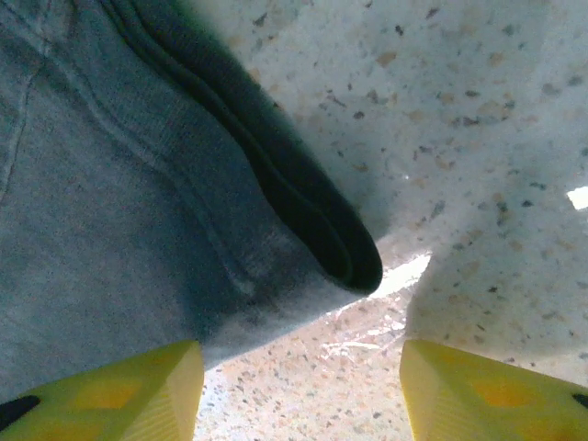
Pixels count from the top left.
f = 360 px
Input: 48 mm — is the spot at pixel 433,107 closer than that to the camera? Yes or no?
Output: No.
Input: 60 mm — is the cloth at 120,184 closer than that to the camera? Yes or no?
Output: No.
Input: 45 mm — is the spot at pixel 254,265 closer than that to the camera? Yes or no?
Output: No.
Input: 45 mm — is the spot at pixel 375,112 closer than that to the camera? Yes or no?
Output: No.
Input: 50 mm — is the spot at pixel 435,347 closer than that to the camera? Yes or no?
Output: No.
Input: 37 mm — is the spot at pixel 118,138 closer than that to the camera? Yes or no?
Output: No.
